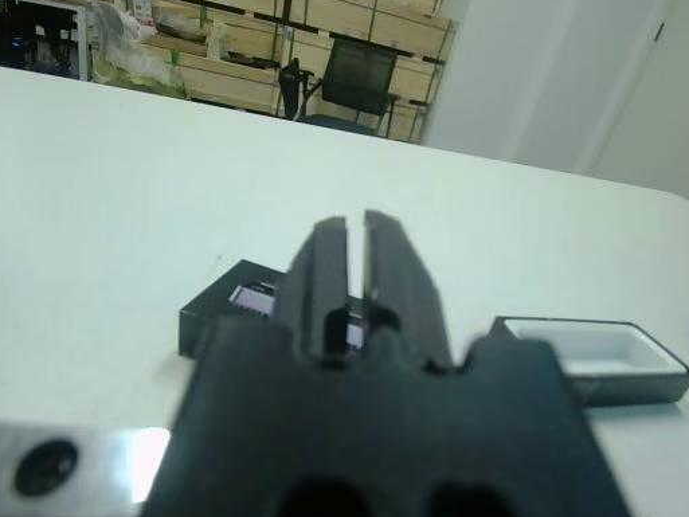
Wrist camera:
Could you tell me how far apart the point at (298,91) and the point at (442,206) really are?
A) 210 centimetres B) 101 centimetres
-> A
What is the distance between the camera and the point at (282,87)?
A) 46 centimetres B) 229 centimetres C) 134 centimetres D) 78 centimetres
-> B
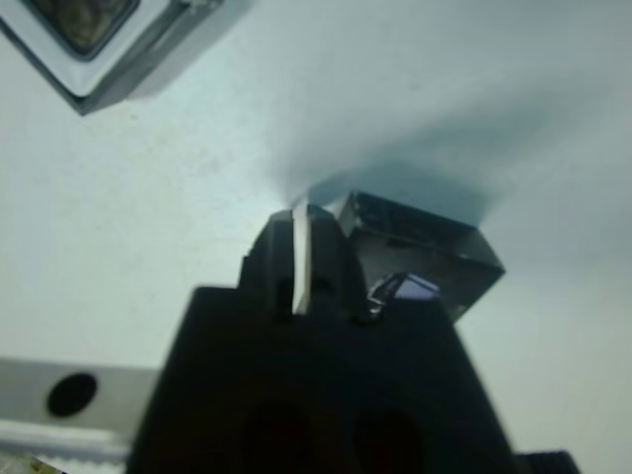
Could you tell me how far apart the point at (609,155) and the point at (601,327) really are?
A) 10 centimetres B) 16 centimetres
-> A
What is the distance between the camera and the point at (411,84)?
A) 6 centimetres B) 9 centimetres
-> B
